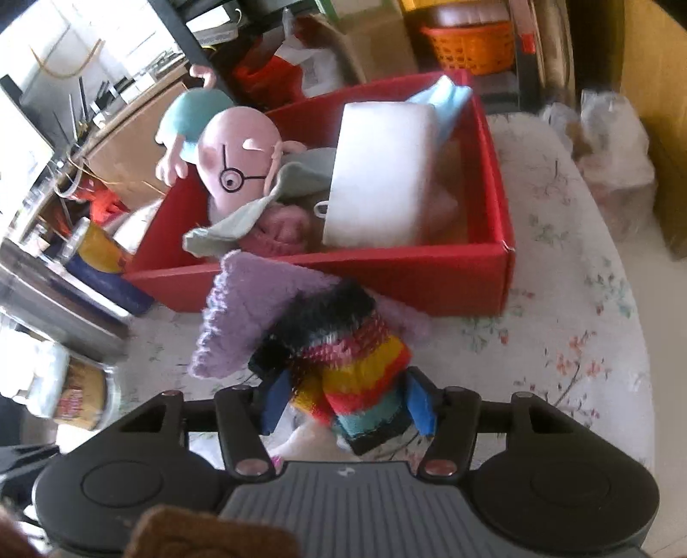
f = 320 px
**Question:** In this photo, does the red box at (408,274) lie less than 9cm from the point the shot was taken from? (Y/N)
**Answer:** N

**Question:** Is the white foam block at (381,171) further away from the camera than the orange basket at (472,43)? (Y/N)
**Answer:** N

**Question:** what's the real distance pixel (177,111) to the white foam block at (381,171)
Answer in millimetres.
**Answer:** Roughly 201mm.

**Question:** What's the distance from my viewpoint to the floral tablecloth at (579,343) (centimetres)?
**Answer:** 14.8cm or so.

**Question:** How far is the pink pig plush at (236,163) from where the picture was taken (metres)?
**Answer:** It's roughly 0.219m from the lens.

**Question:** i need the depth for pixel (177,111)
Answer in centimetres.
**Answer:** Approximately 22.1cm.

